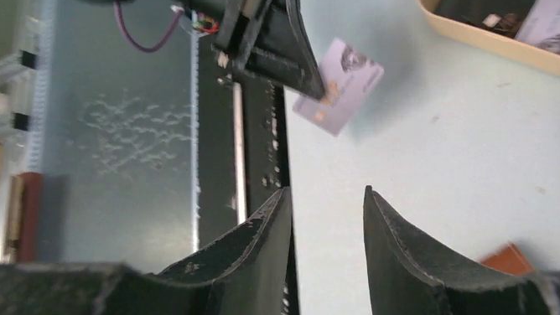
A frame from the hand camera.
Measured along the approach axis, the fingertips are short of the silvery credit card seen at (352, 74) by 0.180 meters.
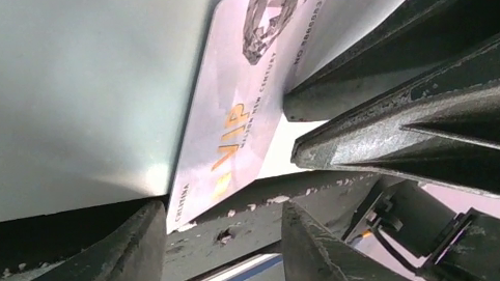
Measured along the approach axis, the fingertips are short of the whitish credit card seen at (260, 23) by 0.028 meters.
